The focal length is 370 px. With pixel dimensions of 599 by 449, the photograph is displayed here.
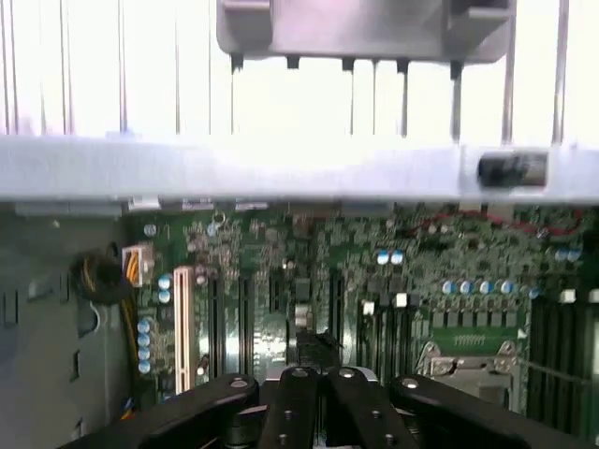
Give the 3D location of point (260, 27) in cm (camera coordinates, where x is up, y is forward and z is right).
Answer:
(13.2, 23.9, -2.5)

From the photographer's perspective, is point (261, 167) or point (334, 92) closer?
point (261, 167)

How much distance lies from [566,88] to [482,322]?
0.605 ft

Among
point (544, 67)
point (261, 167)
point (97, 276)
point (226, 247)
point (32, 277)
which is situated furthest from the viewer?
point (544, 67)

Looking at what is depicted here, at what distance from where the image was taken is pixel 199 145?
9.7 centimetres

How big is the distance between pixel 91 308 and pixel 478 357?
0.25 metres

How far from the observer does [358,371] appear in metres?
0.11

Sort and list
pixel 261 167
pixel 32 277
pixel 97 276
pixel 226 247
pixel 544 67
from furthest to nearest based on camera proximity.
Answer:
pixel 544 67, pixel 226 247, pixel 97 276, pixel 32 277, pixel 261 167

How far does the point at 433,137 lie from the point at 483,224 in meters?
0.07

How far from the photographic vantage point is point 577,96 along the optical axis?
270 mm

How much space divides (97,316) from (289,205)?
5.40 inches

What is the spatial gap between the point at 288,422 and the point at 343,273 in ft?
0.57

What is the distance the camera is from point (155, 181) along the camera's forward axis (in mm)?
98

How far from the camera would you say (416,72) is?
0.27 meters

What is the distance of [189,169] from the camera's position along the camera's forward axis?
0.10 m

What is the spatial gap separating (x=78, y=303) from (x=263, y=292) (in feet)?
0.36

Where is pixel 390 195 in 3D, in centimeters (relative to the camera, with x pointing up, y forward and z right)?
(0.9, 10.0, 2.5)

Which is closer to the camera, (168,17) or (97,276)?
(97,276)

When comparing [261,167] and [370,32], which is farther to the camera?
[370,32]

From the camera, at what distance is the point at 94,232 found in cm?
20.6

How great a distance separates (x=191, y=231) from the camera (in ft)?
0.81

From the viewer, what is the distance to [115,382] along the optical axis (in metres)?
0.23

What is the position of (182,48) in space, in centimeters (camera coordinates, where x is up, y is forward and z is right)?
(12.8, 25.9, -8.2)
